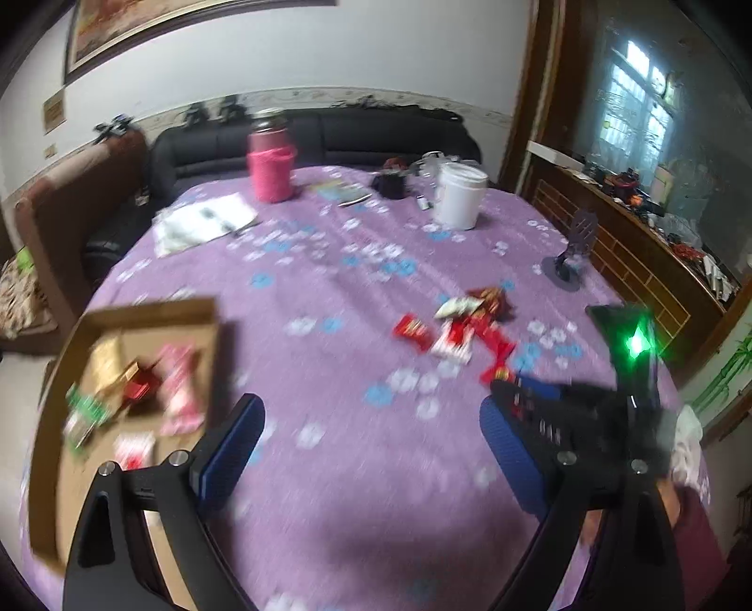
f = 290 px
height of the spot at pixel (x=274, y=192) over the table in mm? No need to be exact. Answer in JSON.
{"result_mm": 19}
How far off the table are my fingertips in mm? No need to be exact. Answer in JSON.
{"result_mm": 107}
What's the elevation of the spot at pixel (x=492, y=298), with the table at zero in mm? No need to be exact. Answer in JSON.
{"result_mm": 26}
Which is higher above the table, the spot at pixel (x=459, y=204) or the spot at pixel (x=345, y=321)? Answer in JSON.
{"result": "spot at pixel (x=459, y=204)"}
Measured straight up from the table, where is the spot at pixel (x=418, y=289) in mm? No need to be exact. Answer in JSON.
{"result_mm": 0}
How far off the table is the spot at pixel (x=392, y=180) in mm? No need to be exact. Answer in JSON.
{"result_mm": 33}
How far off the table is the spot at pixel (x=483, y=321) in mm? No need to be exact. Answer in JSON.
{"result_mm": 15}
